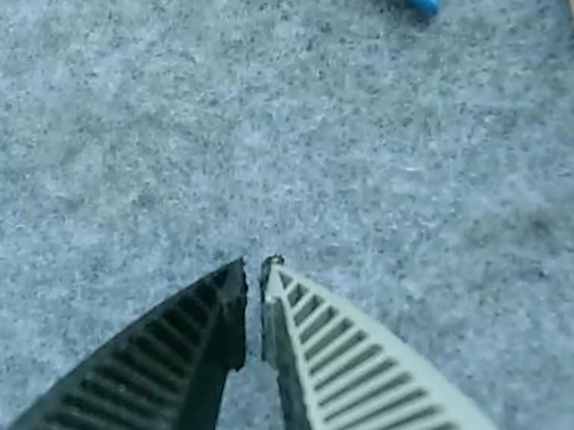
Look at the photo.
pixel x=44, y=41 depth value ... 13.5 cm
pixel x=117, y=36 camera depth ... 13.3 cm
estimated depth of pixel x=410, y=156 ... 12.6 cm
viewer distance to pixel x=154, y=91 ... 13.2 cm
